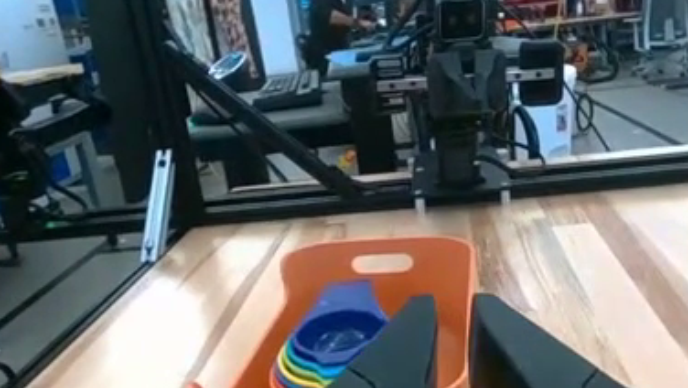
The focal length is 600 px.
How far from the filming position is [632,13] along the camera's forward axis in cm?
454.4

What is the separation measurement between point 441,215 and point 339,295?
0.350 metres

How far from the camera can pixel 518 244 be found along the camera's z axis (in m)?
0.599

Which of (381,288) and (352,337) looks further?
(381,288)

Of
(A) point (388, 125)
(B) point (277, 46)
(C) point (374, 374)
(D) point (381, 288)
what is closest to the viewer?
(C) point (374, 374)

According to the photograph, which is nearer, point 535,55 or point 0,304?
point 535,55

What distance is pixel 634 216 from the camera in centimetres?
62.9

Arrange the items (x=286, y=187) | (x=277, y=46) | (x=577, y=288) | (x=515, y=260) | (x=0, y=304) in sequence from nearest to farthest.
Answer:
(x=577, y=288), (x=515, y=260), (x=286, y=187), (x=0, y=304), (x=277, y=46)

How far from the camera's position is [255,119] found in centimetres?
77.0

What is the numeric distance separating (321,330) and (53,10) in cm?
398.1

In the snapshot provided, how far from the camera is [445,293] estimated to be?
1.429 feet

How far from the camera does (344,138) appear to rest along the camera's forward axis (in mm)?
1183

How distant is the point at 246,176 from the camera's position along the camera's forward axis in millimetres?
1104

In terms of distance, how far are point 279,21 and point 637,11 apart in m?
2.823

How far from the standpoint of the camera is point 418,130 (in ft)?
2.610

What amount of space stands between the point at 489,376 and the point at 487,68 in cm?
50.8

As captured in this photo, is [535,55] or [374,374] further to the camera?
[535,55]

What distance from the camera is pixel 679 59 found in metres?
4.630

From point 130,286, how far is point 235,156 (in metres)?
0.475

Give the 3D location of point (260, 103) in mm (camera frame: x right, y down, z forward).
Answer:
(-166, -183, 1240)

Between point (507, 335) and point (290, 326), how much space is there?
35.3cm

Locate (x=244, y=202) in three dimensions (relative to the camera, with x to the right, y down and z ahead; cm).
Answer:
(-13.5, 1.2, 83.6)

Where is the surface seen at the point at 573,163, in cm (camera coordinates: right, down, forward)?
(31.4, -4.1, 78.9)
